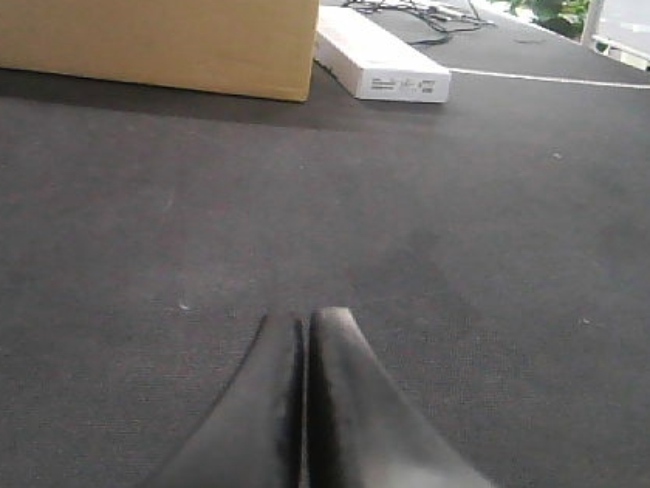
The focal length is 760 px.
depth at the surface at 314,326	4.3 in
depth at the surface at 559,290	23.1 in
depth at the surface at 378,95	41.8 in
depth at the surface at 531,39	71.5 in
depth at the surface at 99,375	16.4 in
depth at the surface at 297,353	4.0 in
